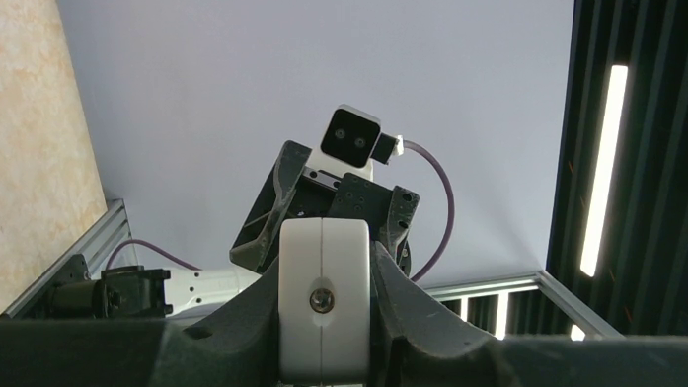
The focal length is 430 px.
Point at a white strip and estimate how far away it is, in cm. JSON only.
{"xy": [599, 196], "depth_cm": 236.8}
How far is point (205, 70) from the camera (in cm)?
79.2
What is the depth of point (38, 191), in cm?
57.6
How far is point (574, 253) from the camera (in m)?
2.732
